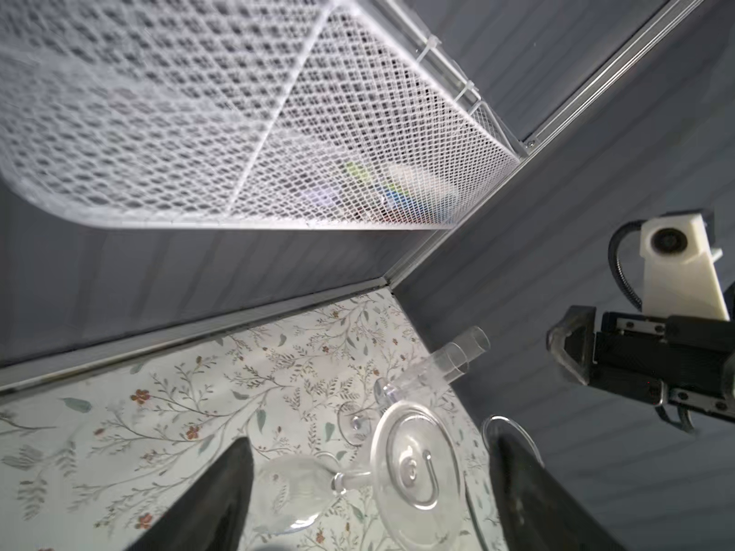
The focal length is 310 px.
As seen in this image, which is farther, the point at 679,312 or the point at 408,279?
the point at 408,279

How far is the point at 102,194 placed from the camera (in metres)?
0.11

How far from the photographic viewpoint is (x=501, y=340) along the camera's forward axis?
0.79 metres

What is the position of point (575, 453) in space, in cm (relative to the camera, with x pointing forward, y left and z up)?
(71.1, -48.5, -38.8)

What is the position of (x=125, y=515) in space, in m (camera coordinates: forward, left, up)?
(0.323, 0.251, -0.233)

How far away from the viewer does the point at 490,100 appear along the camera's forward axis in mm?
463

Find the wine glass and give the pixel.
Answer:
(415, 470)

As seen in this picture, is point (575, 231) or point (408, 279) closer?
point (575, 231)

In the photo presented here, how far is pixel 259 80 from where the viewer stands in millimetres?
107

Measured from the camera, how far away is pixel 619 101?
1.963 ft

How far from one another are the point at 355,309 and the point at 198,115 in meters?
0.65

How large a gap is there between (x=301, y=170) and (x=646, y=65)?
2.487 feet

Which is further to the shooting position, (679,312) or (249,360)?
(249,360)

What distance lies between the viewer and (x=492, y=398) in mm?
814

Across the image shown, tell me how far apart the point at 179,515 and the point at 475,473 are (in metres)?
0.76

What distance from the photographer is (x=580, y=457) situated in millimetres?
705

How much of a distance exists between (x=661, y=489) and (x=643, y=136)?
2.186ft

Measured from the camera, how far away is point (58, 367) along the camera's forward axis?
360mm
